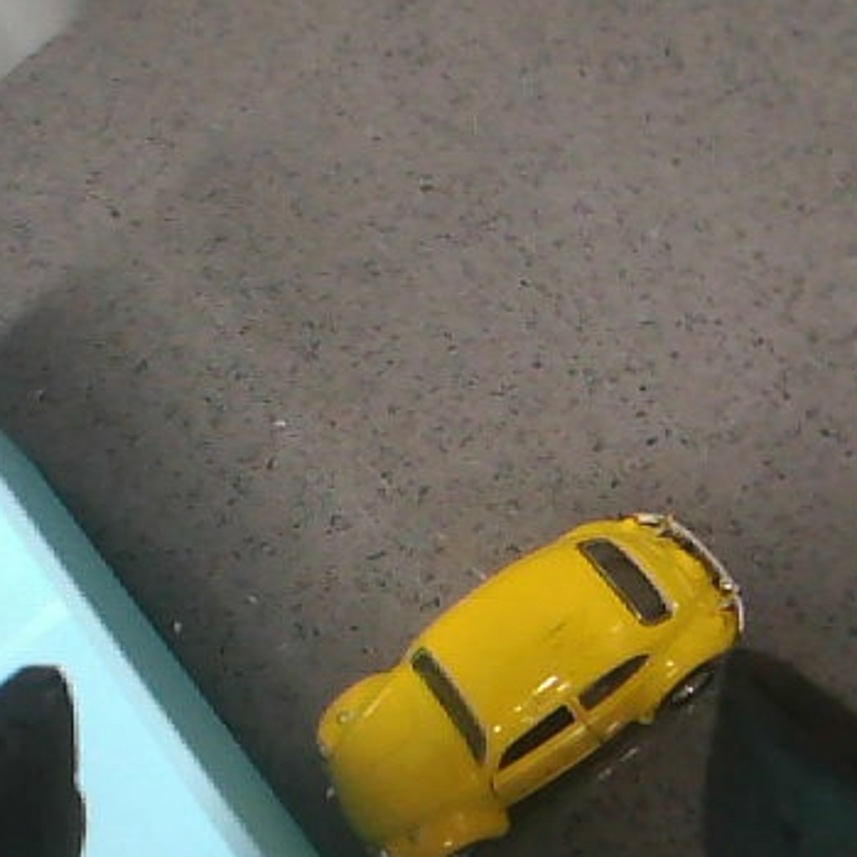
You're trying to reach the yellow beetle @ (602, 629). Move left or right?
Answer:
right
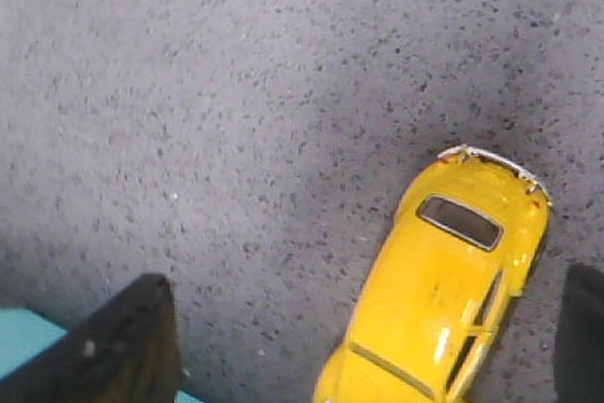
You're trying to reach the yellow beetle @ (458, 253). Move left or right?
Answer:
right
